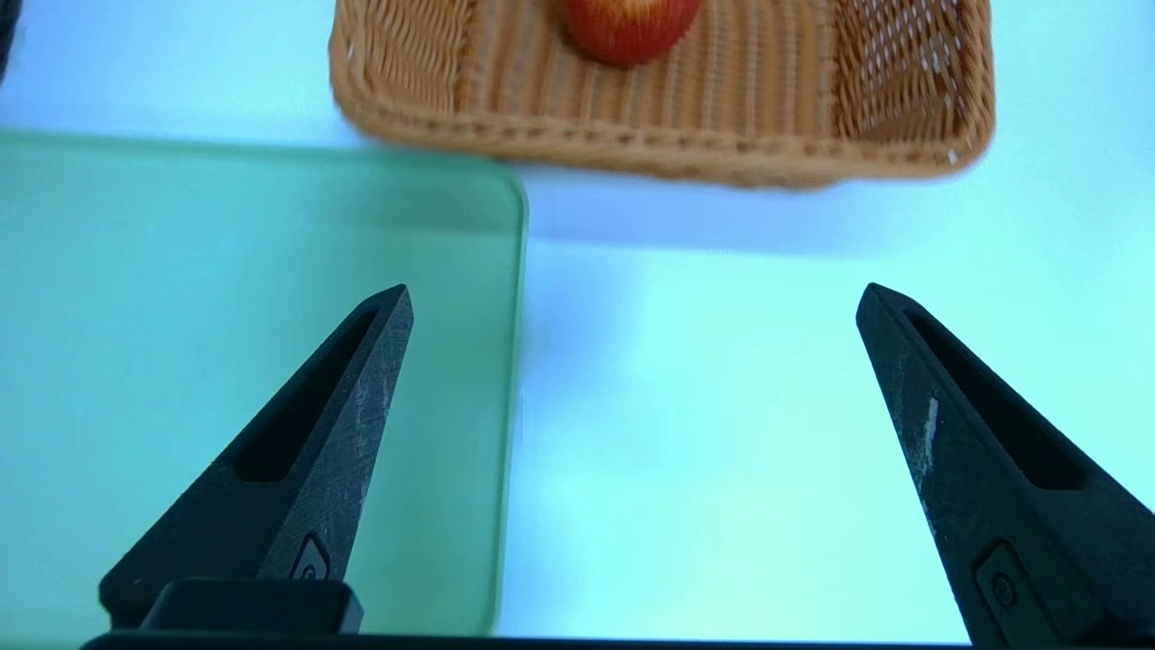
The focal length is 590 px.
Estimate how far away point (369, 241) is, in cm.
32.5
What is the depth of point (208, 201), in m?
0.328
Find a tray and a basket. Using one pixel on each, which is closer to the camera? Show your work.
Tray: at (225, 270), depth ≈ 31.9 cm
Basket: at (668, 148), depth ≈ 25.7 cm
Comparison: 25.7 < 31.9
Closer to the camera: basket
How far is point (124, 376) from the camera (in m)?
0.305
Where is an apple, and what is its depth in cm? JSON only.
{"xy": [632, 27], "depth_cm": 30.2}
